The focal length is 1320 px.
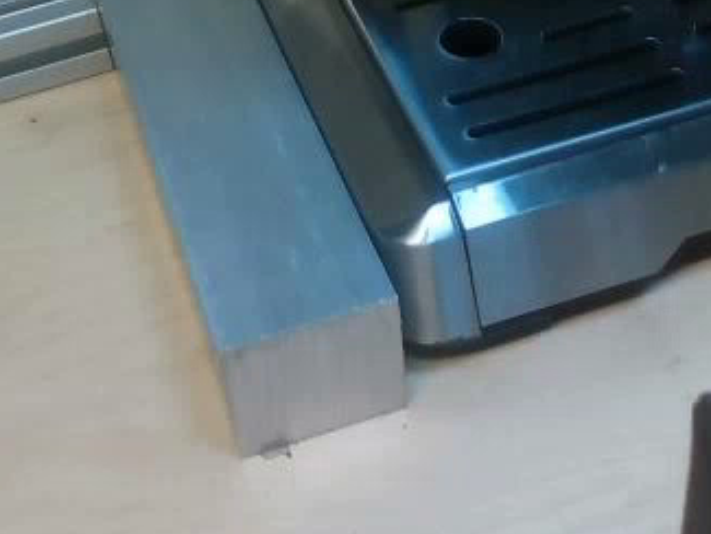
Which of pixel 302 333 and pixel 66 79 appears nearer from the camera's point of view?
pixel 302 333

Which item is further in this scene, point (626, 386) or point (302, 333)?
point (626, 386)

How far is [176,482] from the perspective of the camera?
0.38m

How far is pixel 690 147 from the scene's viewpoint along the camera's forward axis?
0.38 m

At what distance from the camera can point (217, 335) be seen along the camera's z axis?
0.35m

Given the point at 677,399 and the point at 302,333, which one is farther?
the point at 677,399

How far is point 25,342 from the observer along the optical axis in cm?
41.4

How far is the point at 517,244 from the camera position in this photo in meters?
0.37

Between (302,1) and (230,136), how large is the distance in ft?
0.21

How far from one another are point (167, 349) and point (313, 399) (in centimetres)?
6.2

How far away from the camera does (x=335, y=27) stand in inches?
16.57

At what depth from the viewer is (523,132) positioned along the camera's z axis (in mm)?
378

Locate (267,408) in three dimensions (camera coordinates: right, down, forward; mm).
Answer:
(-24, 39, 365)

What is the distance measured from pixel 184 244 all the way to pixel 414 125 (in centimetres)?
7.4

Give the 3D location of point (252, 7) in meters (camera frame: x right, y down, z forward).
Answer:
(-0.034, -0.086, 0.436)

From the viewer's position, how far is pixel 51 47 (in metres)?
0.49

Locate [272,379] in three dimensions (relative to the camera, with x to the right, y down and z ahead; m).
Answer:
(-0.022, 0.030, 0.357)

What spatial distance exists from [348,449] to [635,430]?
0.08 m

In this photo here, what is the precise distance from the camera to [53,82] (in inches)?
19.45

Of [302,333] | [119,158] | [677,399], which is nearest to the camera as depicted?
[302,333]

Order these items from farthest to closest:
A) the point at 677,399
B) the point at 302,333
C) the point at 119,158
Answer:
the point at 119,158 > the point at 677,399 > the point at 302,333

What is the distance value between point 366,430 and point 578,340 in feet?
0.23

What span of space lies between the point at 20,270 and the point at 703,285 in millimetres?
217
